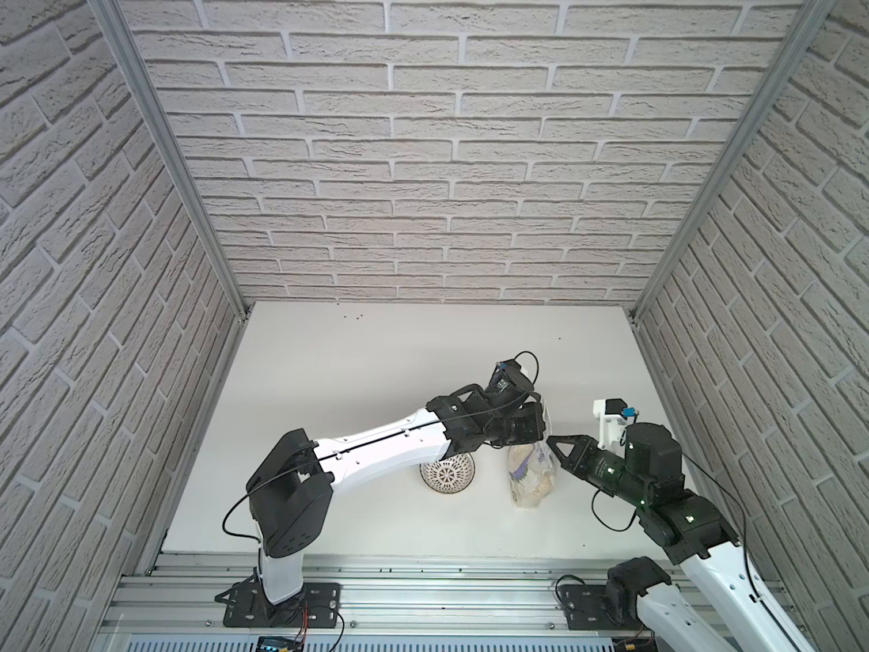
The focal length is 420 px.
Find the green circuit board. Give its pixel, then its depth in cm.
(279, 647), 72.5 cm
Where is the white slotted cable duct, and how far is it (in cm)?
(206, 650), 71.0 cm
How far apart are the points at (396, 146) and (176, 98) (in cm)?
44.3
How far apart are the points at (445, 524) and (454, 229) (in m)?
0.694
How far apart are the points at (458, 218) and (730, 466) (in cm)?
82.4
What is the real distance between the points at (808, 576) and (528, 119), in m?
0.984
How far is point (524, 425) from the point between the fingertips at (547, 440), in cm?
10.5
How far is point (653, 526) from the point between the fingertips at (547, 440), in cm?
24.1
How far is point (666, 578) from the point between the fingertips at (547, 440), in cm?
26.7
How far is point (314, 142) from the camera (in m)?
0.890
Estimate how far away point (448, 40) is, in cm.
74.9
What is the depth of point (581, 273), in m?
1.163
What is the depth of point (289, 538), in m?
0.461
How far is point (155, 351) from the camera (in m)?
0.861
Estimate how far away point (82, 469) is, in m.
0.676
